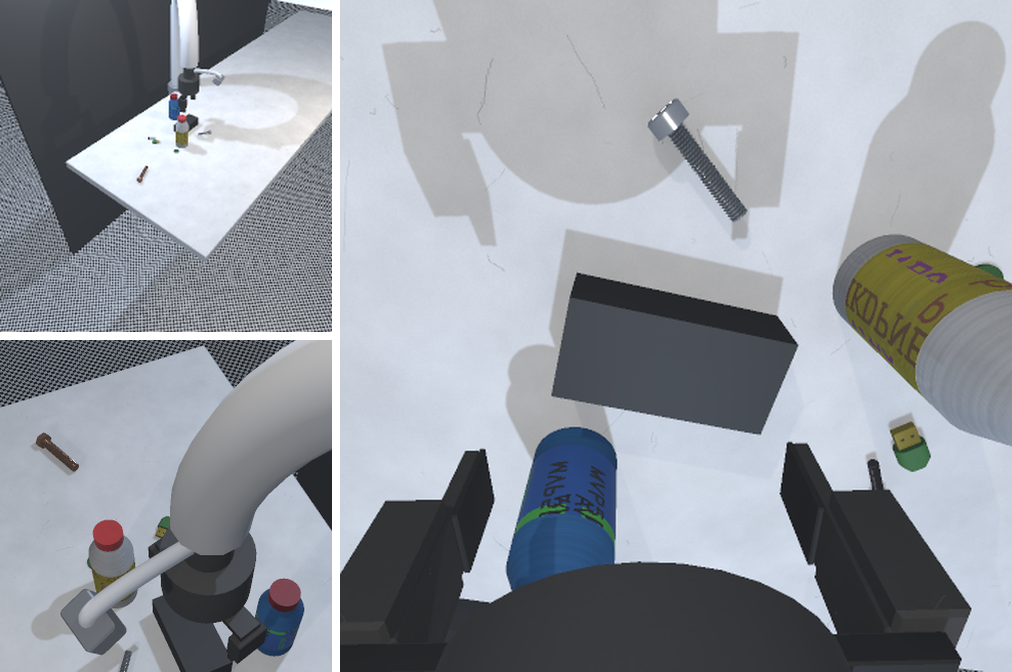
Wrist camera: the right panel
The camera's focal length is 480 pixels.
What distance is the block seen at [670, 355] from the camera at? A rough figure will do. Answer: 21 cm.
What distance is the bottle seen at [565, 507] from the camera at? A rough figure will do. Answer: 20 cm.
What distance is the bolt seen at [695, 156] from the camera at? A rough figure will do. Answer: 19 cm.
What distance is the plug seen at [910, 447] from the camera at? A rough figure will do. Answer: 27 cm.
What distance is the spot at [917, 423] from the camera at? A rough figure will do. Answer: 27 cm.
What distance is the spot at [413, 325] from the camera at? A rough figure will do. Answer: 22 cm.
